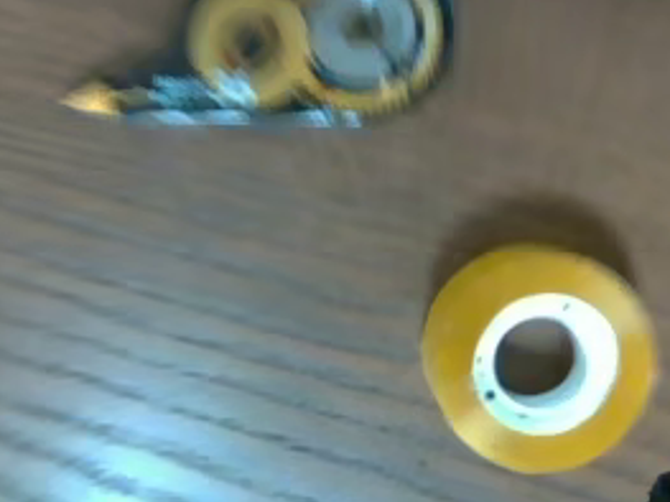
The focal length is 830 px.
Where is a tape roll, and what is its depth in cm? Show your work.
Location: (541, 434)
Endpoints: (489, 252), (593, 459)
Apparent size = √((593 − 489)² + (459 − 252)²) = 232 px
Real size ≈ 5.8 cm
Depth = focal length × real size / apparent size = 830 × 5.8 / 232 = 20.8 cm
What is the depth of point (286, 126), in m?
0.216
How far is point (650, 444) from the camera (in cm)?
22.7
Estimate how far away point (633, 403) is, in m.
0.207
